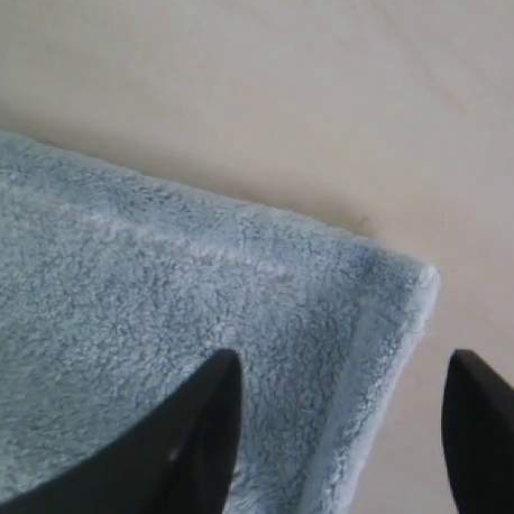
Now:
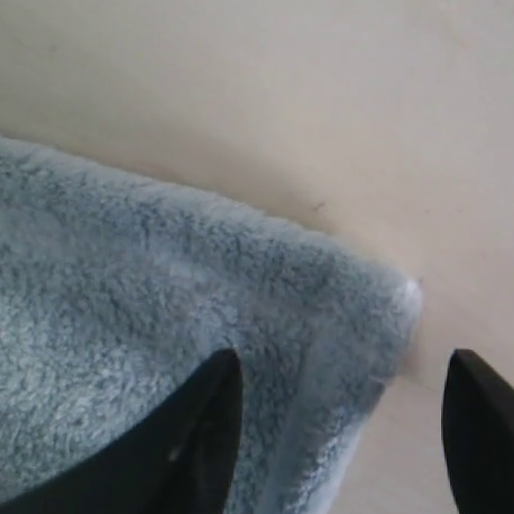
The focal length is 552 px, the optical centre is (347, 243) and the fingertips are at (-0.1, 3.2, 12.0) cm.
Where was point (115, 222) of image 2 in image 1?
[223, 231]
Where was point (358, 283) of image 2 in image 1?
[395, 268]
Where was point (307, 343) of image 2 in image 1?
[357, 317]
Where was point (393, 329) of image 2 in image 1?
[420, 298]
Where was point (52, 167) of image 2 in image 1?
[181, 193]
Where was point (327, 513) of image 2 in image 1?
[373, 440]
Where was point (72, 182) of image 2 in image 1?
[195, 203]
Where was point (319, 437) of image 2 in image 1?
[368, 380]
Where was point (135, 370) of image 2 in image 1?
[229, 342]
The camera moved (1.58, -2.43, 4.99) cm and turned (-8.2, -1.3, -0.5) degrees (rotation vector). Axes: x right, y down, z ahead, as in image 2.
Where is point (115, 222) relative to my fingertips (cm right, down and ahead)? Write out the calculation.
Match in image 1: (223, 231)
Lens distortion: small
Without the rotation = (223, 231) rotated by (8.2, 1.3, 0.5) degrees = (235, 150)
Shift in x = 235 − 115 = 120 px
Pixels from centre = 235 − 347 = -112 px
Depth = (focal length × move right − pixels from centre × move ahead) ÷ shift = (552 × 1.58 − (-112) × 4.99) ÷ 120 = (872.16 − (-558.88)) ÷ 120 = 1431.04 ÷ 120 = 11.9 cm
Right of the camera = (x − centre x) × depth ÷ focal length = (115 − 347) × 11.9 ÷ 552 = -5.0 cm
Down from the camera = (y − centre y) × depth ÷ focal length = (222 − 243) × 11.9 ÷ 552 = -0.5 cm
From the fingertips = (right, down, depth) − fingertips = (-5.0, -0.5, 11.9) − (-0.1, 3.2, 12.0) = (-4.9, -3.7, -0.1) cm
Is that point where the fingertips would close? no
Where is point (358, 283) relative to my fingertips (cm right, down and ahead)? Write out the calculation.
Match in image 1: (395, 268)
Lens distortion: small
Without the rotation = (395, 268) rotated by (8.2, 1.3, 0.5) degrees = (408, 189)
Shift in y = 189 − 283 = -94 px
Pixels from centre = 189 − 243 = -54 px
Depth = (focal length × move down − pixels from centre × move ahead) ÷ shift = (552 × (-2.43) − (-54) × 4.99) ÷ (-94) = (-1341.36 − (-269.46)) ÷ (-94) = -1071.9 ÷ (-94) = 11.4 cm
Right of the camera = (x − centre x) × depth ÷ focal length = (358 − 347) × 11.4 ÷ 552 = 0.2 cm
Down from the camera = (y − centre y) × depth ÷ focal length = (283 − 243) × 11.4 ÷ 552 = 0.8 cm
From the fingertips = (right, down, depth) − fingertips = (0.2, 0.8, 11.4) − (-0.1, 3.2, 12.0) = (0.3, -2.4, -0.6) cm
Is that point where the fingertips would close? no
